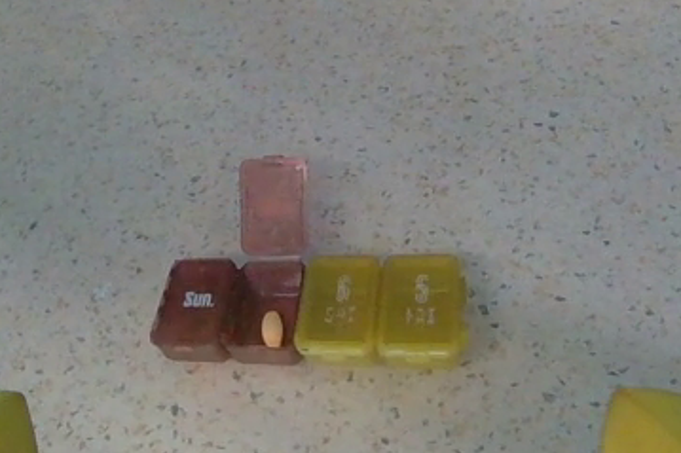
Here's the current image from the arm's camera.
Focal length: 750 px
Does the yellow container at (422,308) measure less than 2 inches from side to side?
Yes

